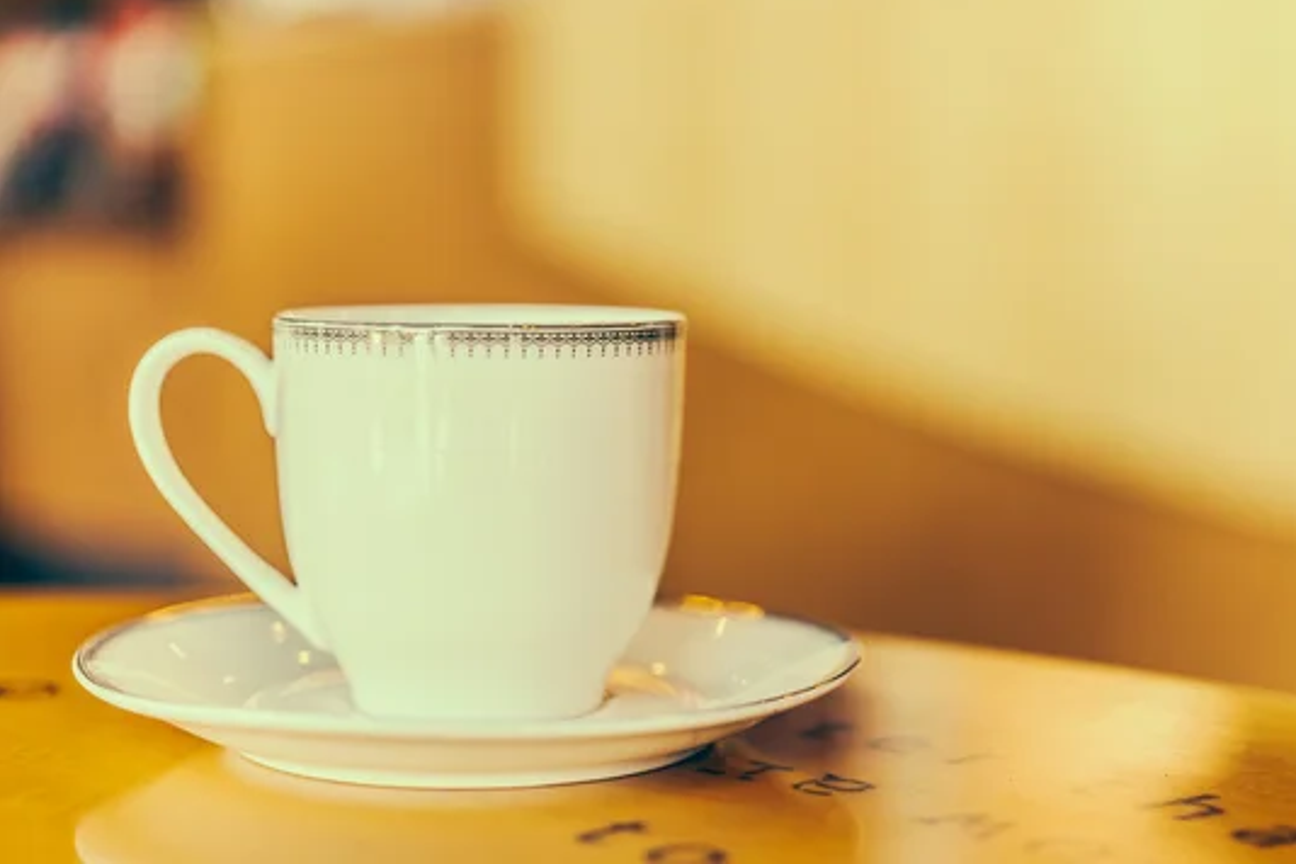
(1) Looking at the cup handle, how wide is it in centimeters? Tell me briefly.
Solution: It measures about 2.5 centimeters.
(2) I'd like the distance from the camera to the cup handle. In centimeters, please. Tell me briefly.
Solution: I'd estimate 52.2 centimeters.
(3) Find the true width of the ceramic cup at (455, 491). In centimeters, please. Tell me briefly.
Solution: 7.4 centimeters, roughly.
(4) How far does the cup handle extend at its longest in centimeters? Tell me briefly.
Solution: Around 6.4 centimeters long.
